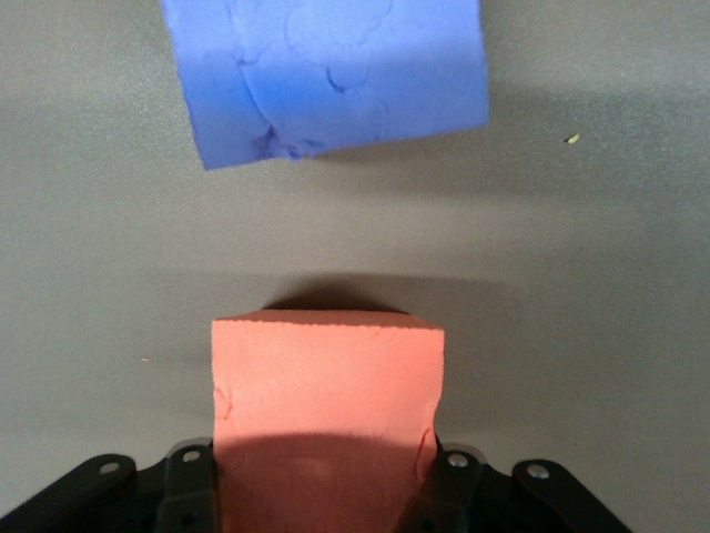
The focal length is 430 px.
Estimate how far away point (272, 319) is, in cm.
12.3
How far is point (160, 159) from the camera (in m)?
0.153
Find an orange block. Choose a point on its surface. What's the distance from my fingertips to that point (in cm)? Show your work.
Where the fingertips would meet: pixel (331, 433), depth ~ 16.4 cm
Orange block: pixel (326, 394), depth ~ 11.6 cm
Forward = object depth - fingertip depth = 11.6 - 16.4 = -4.8 cm
Right of the fingertips ~ 0.2 cm
Down from the fingertips ~ -2.9 cm
Distance = sqrt(forward**2 + right**2 + down**2) = sqrt((-4.8)**2 + 0.2**2 + (-2.9)**2) = 5.6 cm
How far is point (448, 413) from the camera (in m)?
0.179
